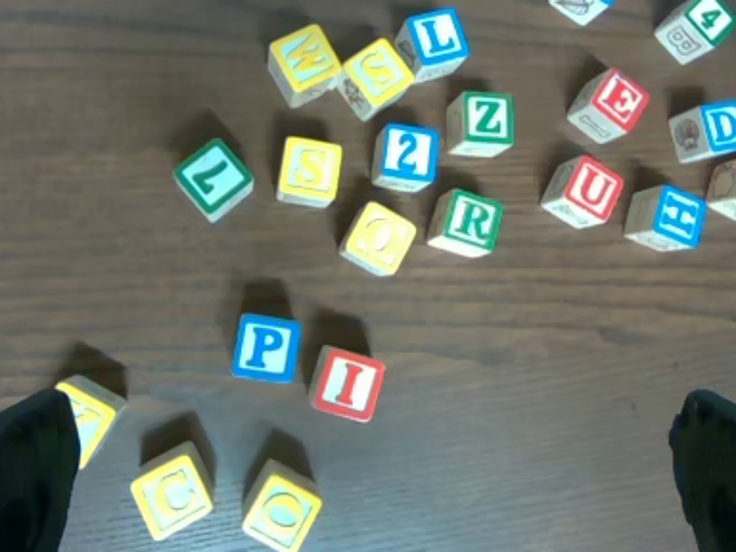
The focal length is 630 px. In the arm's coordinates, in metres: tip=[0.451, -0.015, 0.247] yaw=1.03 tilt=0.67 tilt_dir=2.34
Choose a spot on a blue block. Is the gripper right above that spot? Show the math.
Blue block: at (269, 334)
Spot straight below the gripper: (273, 357)
Offset right in the image: about -0.003 m
Offset up in the image: about 0.012 m
Image right, in the arm's axes = (cos(yaw), sin(yaw)) = (cos(1.03), sin(1.03)) = (0.515, 0.857)
Image up, in the arm's axes = (-sin(yaw), cos(yaw)) = (-0.857, 0.515)
Move = offset right * image right + offset up * image up = -0.003 * (0.515, 0.857) + 0.012 * (-0.857, 0.515) = (-0.012, 0.004) m
New position = tip + move = (0.451, -0.015) + (-0.012, 0.004) = (0.439, -0.011) m
Distance to move = sqrt((-0.012)^2 + 0.004^2) = 0.013 m
Lined up (within 0.02 m)? 0.013 < 0.02, so yes
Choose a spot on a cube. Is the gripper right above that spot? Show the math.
Cube: at (694, 31)
Spot straight below the gripper: (273, 357)
Offset right in the image: about 0.255 m
Offset up in the image: about 0.202 m
Image right, in the arm's axes = (cos(yaw), sin(yaw)) = (cos(1.03), sin(1.03)) = (0.515, 0.857)
Image up, in the arm's axes = (-sin(yaw), cos(yaw)) = (-0.857, 0.515)
Move = offset right * image right + offset up * image up = 0.255 * (0.515, 0.857) + 0.202 * (-0.857, 0.515) = (-0.042, 0.323) m
New position = tip + move = (0.451, -0.015) + (-0.042, 0.323) = (0.409, 0.308) m
Distance to move = sqrt((-0.042)^2 + 0.323^2) = 0.326 m
Lined up (within 0.02 m)? 0.326 >= 0.02, so no
